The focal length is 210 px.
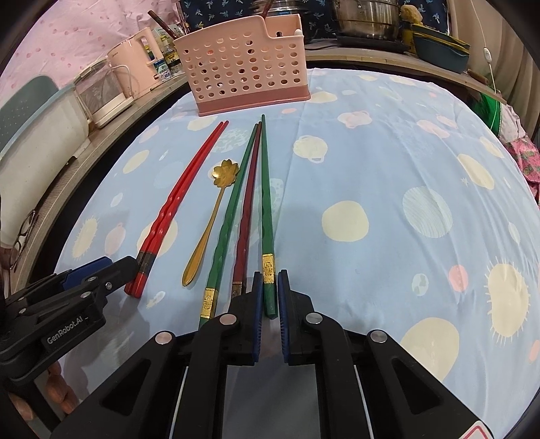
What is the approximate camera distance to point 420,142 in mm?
172

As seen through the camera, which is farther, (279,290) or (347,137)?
(347,137)

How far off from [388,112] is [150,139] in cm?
37.1

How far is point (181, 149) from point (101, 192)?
0.157 m

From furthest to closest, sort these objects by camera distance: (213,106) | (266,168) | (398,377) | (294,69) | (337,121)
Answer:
1. (213,106)
2. (294,69)
3. (337,121)
4. (266,168)
5. (398,377)

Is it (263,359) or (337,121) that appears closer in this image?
(263,359)

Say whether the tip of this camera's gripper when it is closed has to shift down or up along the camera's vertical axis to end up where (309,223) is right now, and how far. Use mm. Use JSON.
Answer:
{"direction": "up", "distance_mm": 39}

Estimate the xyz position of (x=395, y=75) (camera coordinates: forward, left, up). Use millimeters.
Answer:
(331, -292, 357)

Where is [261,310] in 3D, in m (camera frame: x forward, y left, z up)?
(0.086, 0.005, -0.036)

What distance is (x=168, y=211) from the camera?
0.177 m

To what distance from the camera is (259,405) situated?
3.27 inches

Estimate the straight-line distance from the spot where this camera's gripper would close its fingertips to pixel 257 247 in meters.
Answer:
0.028

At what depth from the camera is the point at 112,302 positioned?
0.446ft

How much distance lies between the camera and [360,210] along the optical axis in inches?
5.57

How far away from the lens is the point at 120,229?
183 millimetres

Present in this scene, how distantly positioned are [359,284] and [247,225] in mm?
86

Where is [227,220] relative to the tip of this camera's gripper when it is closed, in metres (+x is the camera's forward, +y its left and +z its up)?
(0.028, 0.034, 0.041)

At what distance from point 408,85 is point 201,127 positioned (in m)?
0.409

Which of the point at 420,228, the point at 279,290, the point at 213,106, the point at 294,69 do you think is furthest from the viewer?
the point at 213,106

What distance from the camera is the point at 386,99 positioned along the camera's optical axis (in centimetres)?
24.5

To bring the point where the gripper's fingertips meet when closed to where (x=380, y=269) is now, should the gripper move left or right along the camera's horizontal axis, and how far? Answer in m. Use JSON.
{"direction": "right", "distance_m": 0.066}

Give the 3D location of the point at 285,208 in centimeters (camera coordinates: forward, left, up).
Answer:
(15.6, -1.0, 1.4)

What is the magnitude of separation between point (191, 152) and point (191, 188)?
0.220 feet

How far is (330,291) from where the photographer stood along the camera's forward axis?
115 mm

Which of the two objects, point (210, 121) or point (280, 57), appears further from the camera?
point (210, 121)

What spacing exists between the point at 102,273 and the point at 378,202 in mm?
205

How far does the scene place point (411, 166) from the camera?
15.4 centimetres
